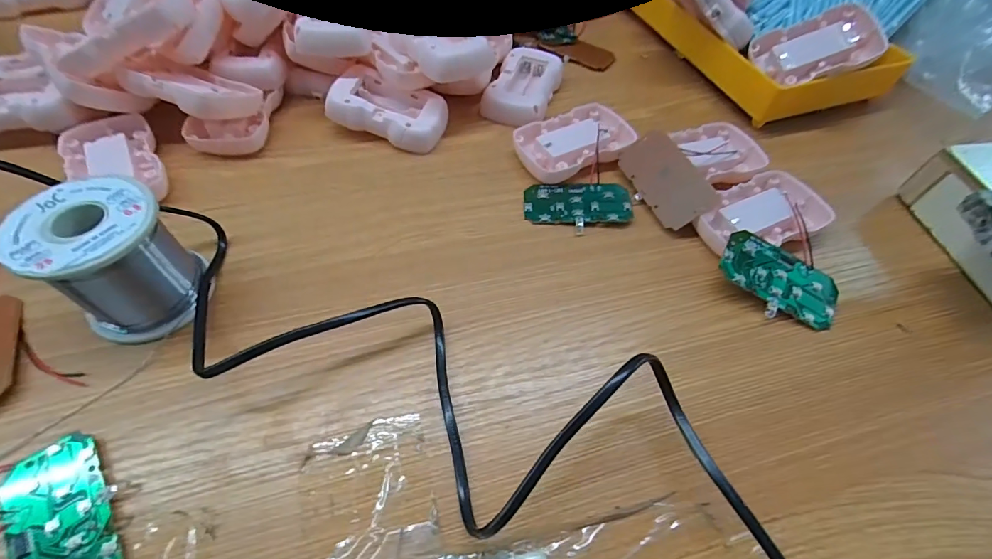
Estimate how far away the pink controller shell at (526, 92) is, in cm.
37.5
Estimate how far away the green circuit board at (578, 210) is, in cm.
30.7
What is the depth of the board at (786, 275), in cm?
26.7
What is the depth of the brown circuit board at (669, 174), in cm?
30.6
